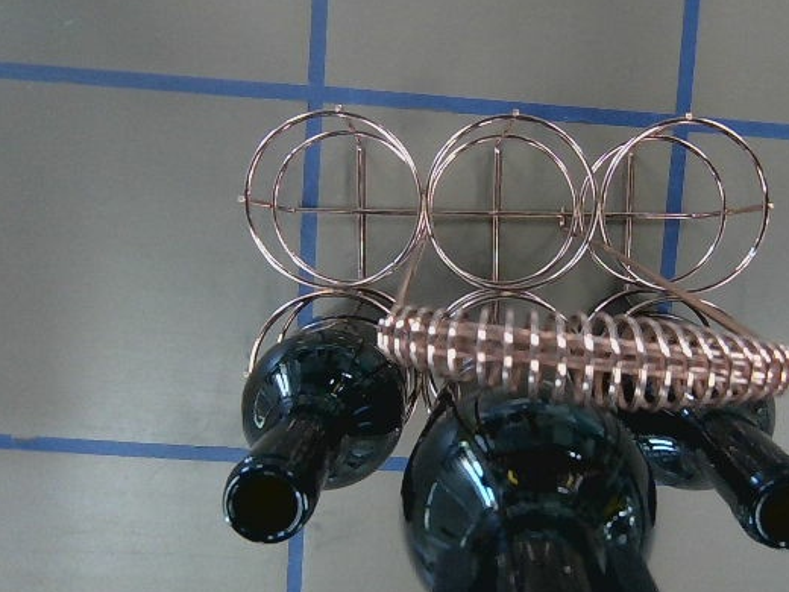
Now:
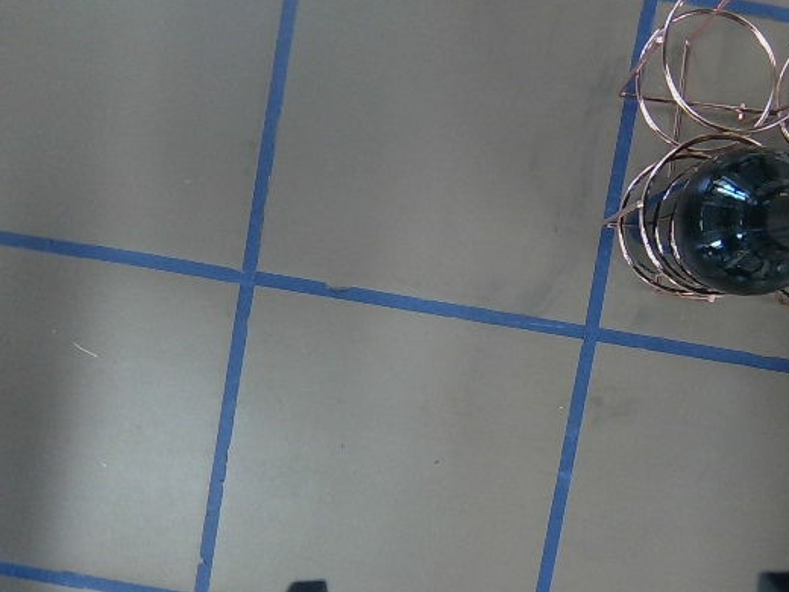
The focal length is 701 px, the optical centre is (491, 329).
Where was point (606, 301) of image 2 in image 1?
hidden
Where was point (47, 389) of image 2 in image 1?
out of view
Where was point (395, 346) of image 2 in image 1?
[94, 493]
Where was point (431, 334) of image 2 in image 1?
[131, 477]
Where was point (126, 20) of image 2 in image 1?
out of view
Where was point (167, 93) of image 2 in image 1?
out of view
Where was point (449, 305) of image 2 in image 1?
[145, 445]
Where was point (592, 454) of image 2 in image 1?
[318, 580]
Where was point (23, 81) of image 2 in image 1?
out of view
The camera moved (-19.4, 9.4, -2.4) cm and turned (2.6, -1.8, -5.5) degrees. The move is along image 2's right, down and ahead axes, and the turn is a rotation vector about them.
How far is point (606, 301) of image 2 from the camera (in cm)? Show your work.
Match in image 1: hidden, so can't triangulate
Estimated depth ≈ 49.7 cm
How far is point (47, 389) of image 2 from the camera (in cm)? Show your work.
Match in image 1: out of view, so can't triangulate
Estimated depth ≈ 49.9 cm
